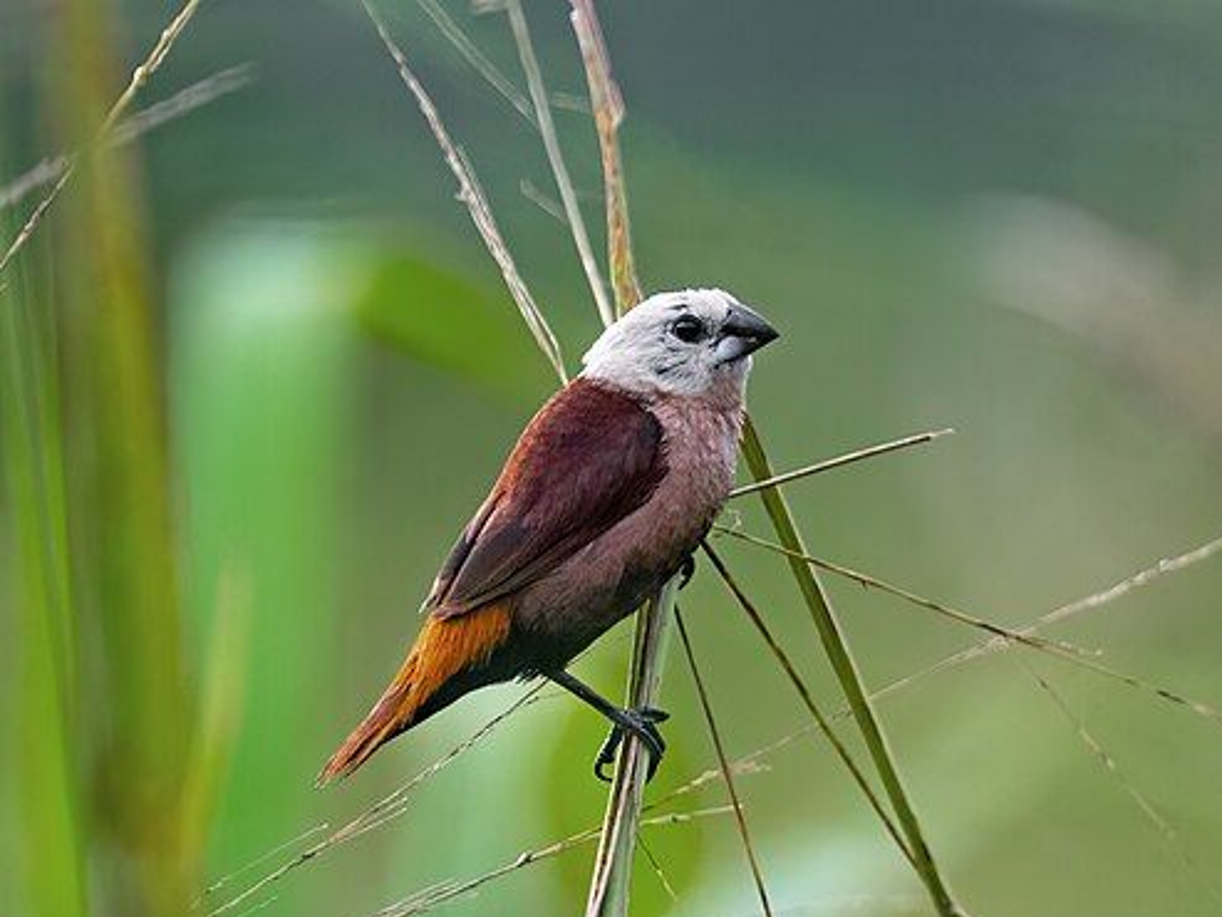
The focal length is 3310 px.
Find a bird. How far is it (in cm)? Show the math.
Position in the image: (586, 521)
Edge pixels: (323, 784), (739, 303)
Apparent size = √((739 − 323)² + (784 − 303)²) = 636 px
Real size ≈ 10.5 cm
Distance = focal length × real size ÷ apparent size = 3310 × 10.5 ÷ 636 = 54.6 cm
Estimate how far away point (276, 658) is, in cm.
72.8
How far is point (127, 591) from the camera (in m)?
0.326
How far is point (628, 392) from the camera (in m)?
0.558
